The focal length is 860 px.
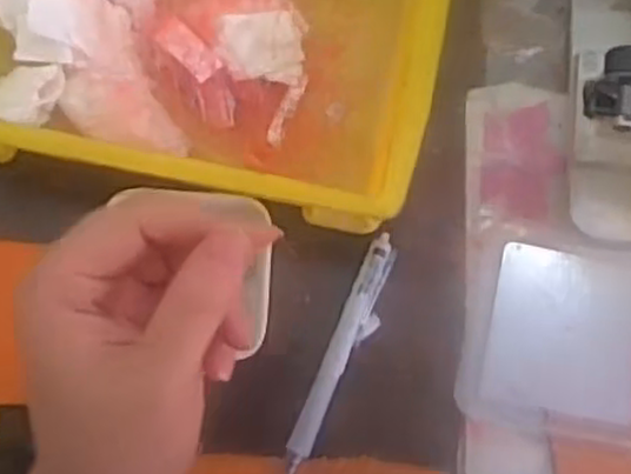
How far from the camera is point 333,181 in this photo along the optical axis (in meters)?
0.447

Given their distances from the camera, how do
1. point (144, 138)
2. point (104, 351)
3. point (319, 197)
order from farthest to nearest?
point (144, 138)
point (319, 197)
point (104, 351)

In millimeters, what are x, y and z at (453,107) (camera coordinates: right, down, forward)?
(76, -72, 474)

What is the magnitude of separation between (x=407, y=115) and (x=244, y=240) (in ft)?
0.497

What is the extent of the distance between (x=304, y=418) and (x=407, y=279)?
92mm

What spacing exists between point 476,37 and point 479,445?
0.740 ft

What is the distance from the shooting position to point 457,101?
0.474m

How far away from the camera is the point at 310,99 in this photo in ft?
1.508

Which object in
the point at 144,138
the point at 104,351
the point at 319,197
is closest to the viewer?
the point at 104,351

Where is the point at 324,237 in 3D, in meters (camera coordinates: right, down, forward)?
(0.005, 0.000, 0.453)

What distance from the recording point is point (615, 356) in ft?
1.466

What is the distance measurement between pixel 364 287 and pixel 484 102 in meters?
0.125

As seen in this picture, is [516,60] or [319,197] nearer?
[319,197]

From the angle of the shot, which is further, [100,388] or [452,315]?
[452,315]

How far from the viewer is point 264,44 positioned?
1.458ft

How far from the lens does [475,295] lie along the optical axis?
451 millimetres

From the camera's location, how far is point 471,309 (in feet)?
1.475

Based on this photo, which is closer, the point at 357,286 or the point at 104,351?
the point at 104,351

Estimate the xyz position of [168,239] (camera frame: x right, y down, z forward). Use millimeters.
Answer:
(-47, 1, 282)

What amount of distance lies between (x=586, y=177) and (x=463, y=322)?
3.94 inches

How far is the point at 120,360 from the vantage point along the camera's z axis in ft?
0.927

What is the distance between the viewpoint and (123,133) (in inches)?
17.33

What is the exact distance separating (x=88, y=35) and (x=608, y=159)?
0.889 ft
